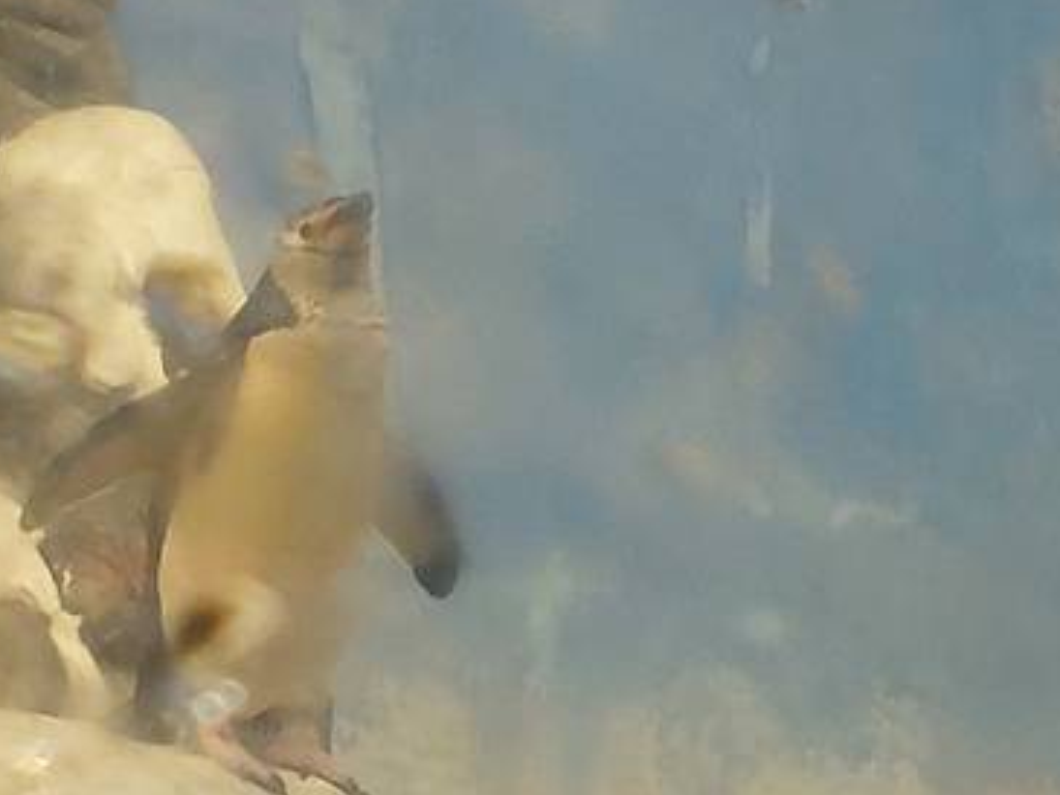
* **distance from camera to the penguin at column 268, row 500:** 275 cm
* **the point at column 146, row 245 observed depth:** 309 cm
* **the point at column 480, row 709 z-depth:** 272 cm
* **the point at column 988, row 619 depth from viewpoint:** 271 cm
* **the point at column 320, row 285 camera distance:** 281 cm
* **the point at column 146, row 245–the penguin at column 268, row 500 distance:** 46 cm
